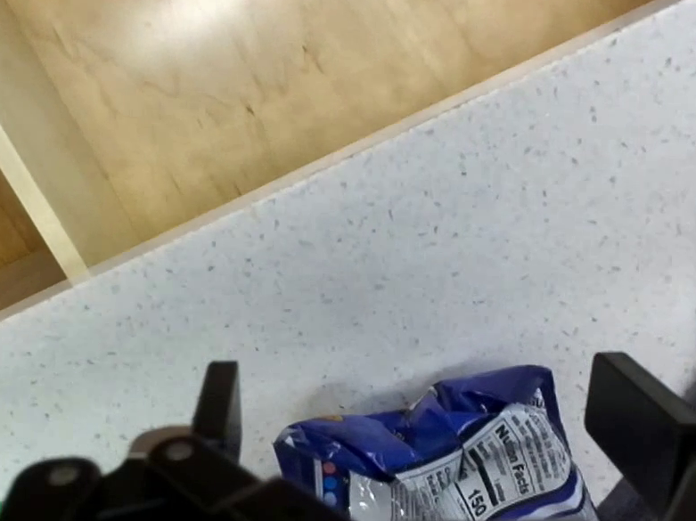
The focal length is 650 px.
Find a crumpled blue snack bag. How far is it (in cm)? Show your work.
Location: (429, 440)
Edges: (274, 453), (568, 445)
Size in the image = √((568 - 274)² + (453 - 445)²) = 294 px
True size ≈ 11.5 cm
Depth = focal length · true size / size in the image = 650 · 11.5 / 294 = 25.4 cm
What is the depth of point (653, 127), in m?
0.250
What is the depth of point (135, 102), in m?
0.406
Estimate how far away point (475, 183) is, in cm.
26.1
